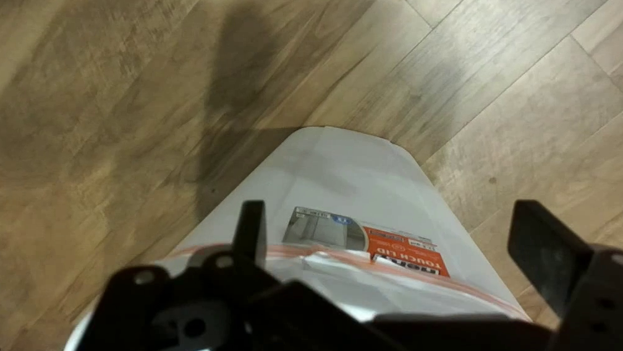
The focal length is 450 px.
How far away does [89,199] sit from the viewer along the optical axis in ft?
2.799

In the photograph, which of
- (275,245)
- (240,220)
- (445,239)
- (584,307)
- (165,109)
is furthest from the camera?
(165,109)

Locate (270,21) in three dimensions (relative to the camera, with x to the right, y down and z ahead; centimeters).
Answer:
(-6.6, -24.8, 72.9)

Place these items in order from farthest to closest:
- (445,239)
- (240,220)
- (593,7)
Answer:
(593,7), (445,239), (240,220)

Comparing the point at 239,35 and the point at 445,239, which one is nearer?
the point at 445,239

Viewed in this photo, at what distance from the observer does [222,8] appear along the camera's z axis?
2.395ft

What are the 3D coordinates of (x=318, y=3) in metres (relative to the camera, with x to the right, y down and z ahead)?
(0.011, -0.271, 0.714)

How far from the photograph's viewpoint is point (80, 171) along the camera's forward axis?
83.9cm

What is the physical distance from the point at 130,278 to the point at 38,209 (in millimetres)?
907

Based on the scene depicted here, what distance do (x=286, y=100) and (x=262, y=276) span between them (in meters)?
0.670

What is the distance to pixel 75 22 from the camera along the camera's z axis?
76.1 centimetres

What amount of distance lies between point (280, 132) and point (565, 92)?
456mm

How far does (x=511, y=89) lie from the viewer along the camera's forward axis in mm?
719

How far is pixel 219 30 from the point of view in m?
0.741

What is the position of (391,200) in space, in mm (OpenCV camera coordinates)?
(73, 23, 414)

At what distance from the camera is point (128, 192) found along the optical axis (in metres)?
0.841

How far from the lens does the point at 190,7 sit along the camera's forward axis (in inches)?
28.95

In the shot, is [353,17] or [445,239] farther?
[353,17]

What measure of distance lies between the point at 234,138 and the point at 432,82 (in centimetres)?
34.6

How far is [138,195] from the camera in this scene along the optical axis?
0.841 meters

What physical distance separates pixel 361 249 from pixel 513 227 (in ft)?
0.430

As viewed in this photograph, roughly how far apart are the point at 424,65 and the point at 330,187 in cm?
40.5

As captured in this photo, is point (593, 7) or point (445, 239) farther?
point (593, 7)
